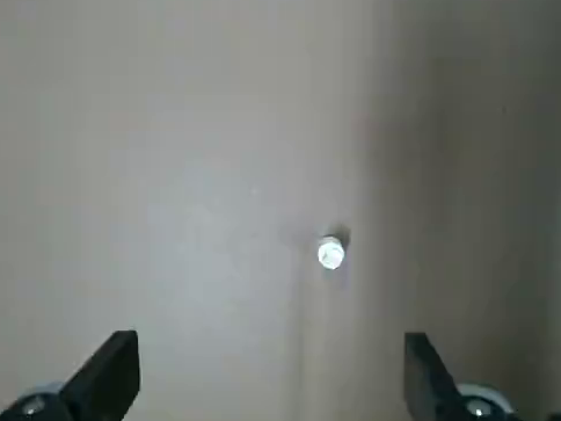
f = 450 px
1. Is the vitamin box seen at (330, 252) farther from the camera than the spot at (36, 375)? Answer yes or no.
No
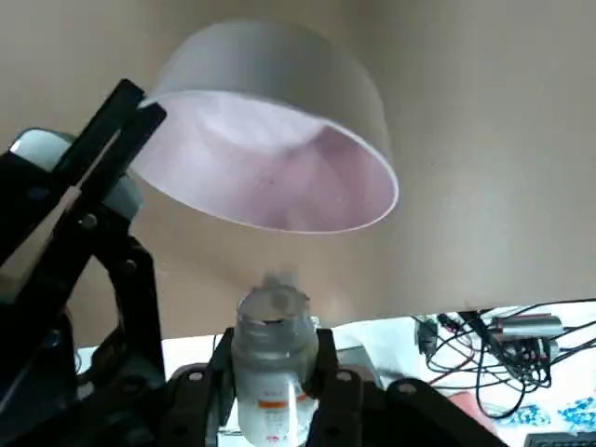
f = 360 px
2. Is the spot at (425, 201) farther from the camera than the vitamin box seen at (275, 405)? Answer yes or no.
Yes
